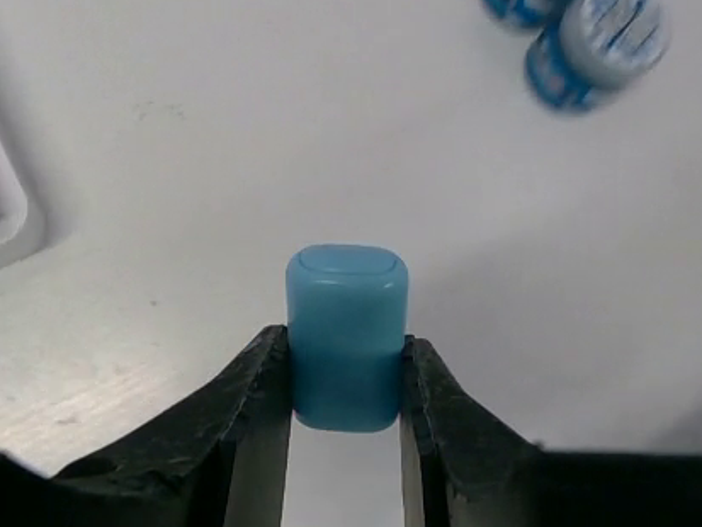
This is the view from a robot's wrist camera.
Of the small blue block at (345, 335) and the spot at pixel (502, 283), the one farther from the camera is the spot at pixel (502, 283).
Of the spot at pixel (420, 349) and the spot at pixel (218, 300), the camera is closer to the spot at pixel (420, 349).
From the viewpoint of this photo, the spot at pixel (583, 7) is 38.9 centimeters away.
